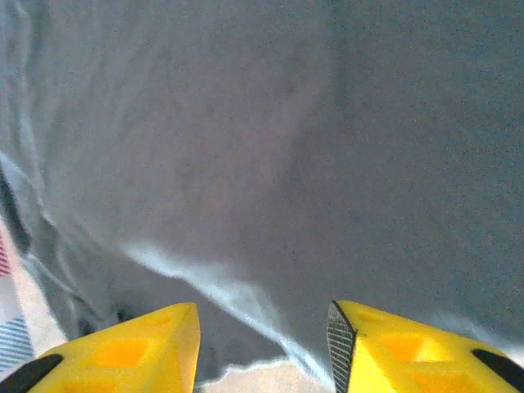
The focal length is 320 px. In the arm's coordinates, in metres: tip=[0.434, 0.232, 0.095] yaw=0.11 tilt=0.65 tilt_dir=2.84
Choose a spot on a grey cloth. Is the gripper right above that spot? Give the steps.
Grey cloth: pixel (259, 161)
Spot straight below the gripper: (359, 237)
Error right in the picture ≈ -0.061 m
Error up in the picture ≈ 0.035 m
Picture right, in the arm's axes = (cos(yaw), sin(yaw)) = (cos(0.11), sin(0.11)) = (0.994, 0.110)
Picture up, in the arm's axes = (-sin(yaw), cos(yaw)) = (-0.110, 0.994)
Move = error right · picture right + error up · picture up = -0.061 · (0.994, 0.110) + 0.035 · (-0.110, 0.994) = (-0.064, 0.028) m
Goal = tip + move = (0.434, 0.232) + (-0.064, 0.028) = (0.370, 0.260) m
Distance to move = √((-0.064)² + 0.028²) = 0.070 m
Lined up (within 0.02 m)? 0.070 ≥ 0.02, so no
